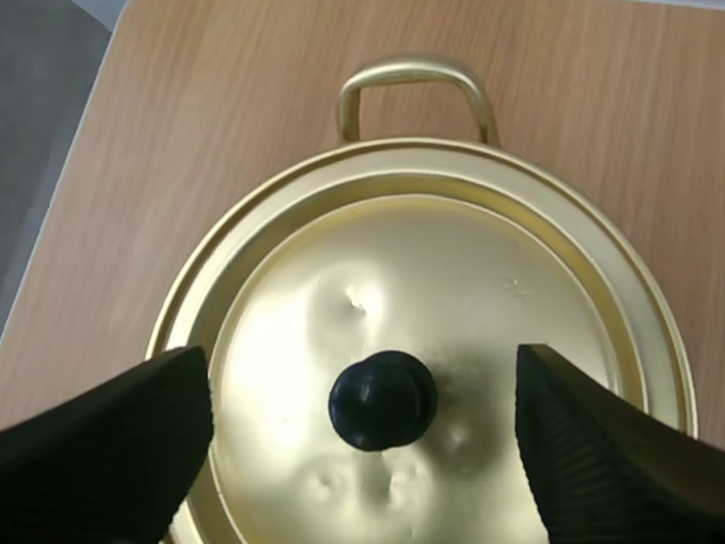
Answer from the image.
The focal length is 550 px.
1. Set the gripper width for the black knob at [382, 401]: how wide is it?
3.1cm
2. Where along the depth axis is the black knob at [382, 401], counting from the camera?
14.3cm
